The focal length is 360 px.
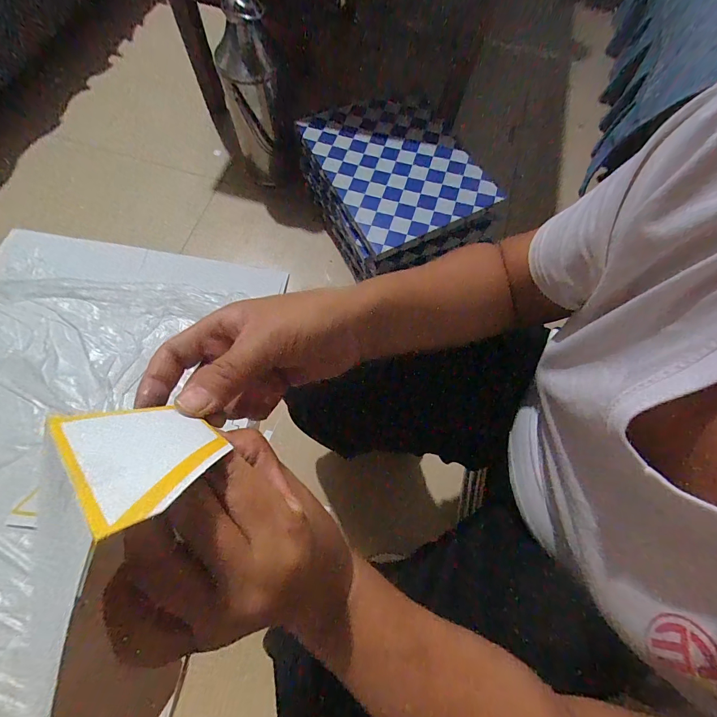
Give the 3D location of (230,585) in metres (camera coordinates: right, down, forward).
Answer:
(-0.052, 0.092, 0.150)

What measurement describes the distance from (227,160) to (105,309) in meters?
0.527

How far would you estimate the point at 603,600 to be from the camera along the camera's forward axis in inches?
10.30

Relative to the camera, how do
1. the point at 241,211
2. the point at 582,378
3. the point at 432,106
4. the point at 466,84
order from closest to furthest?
the point at 582,378 < the point at 466,84 < the point at 432,106 < the point at 241,211

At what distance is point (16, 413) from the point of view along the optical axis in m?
0.749

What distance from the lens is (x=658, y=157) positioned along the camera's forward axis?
0.652ft

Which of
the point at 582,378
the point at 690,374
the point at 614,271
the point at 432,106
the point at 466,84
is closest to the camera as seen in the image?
the point at 690,374

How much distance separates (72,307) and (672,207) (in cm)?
105.8

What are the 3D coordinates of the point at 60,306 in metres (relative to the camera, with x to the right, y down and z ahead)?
(-0.692, -0.122, 0.843)

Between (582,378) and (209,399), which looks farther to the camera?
(582,378)

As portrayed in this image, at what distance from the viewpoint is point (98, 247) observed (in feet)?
2.954

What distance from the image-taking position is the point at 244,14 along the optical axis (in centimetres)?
69.6

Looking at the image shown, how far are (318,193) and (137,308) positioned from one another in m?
0.512

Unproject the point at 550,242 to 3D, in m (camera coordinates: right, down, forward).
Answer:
(0.151, -0.092, 0.284)

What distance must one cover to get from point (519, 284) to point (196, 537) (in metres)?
0.320

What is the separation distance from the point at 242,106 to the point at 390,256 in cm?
51.9

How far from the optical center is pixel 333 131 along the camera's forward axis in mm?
826

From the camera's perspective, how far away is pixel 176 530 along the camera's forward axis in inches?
5.71

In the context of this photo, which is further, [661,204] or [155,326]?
[155,326]

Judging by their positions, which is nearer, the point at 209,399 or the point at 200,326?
the point at 209,399

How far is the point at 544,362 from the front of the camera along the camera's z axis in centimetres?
31.6

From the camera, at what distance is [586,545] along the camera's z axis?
0.908ft

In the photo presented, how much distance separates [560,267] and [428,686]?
284 millimetres
